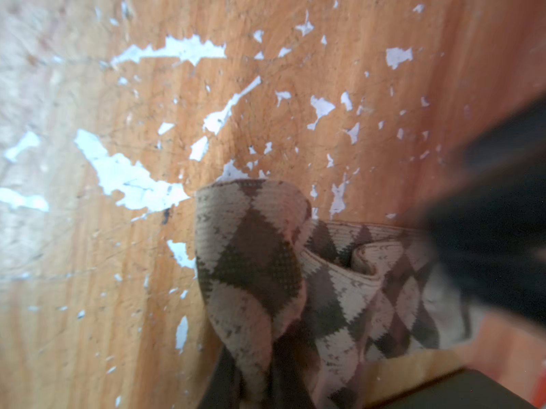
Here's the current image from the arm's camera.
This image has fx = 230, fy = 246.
Question: Between the spot at pixel (28,188) and the spot at pixel (501,21), what's closest to the camera?
Answer: the spot at pixel (28,188)

Question: From the viewpoint of this shot, is the spot at pixel (140,17) under 4 cm away?
Answer: no

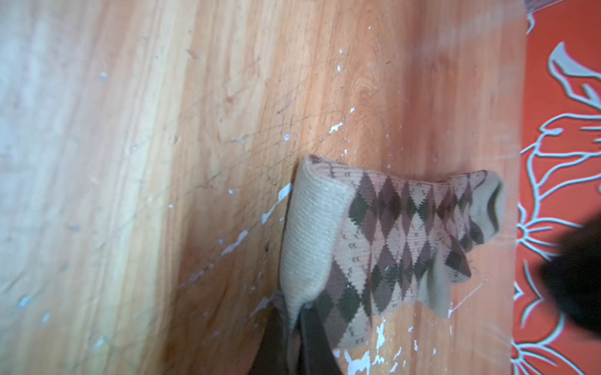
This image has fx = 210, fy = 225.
Question: Between the spot at pixel (289,42) and the spot at pixel (179,51), what's closest to the camera?
Answer: the spot at pixel (179,51)

Question: From the viewpoint of this shot, is the spot at pixel (513,135) under 70 cm away?
Answer: yes

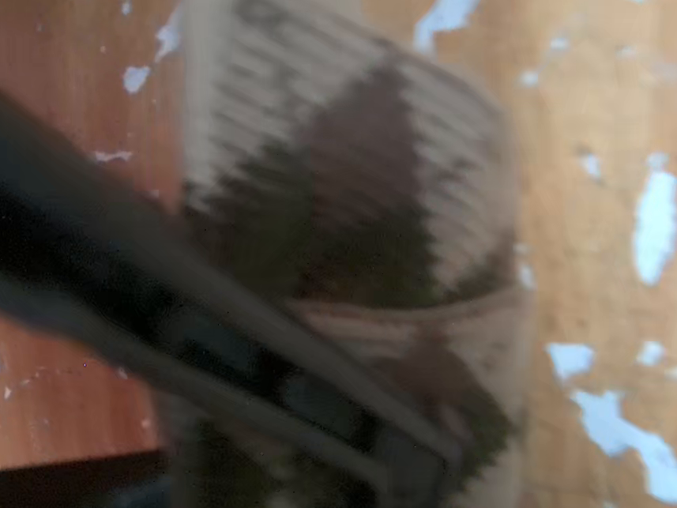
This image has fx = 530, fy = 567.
Question: Between the spot at pixel (631,295) and the spot at pixel (113,36), what's closest to the camera?
Answer: the spot at pixel (631,295)

Question: From the viewpoint of this shot, is the spot at pixel (573,298) under 14 cm away?
Answer: yes

